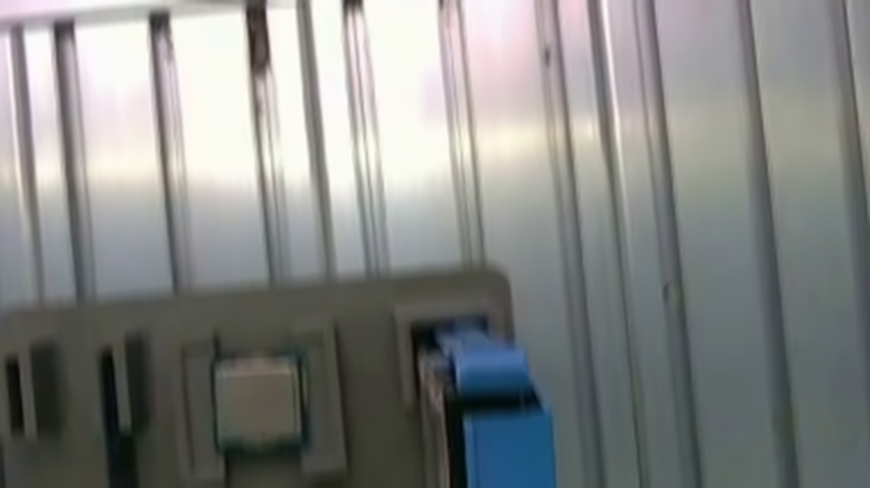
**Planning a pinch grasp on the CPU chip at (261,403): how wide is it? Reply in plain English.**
Around 3.3 centimetres across.

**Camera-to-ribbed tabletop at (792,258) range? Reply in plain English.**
About 36.8 centimetres.

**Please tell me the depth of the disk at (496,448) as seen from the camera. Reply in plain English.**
Roughly 20.6 centimetres.

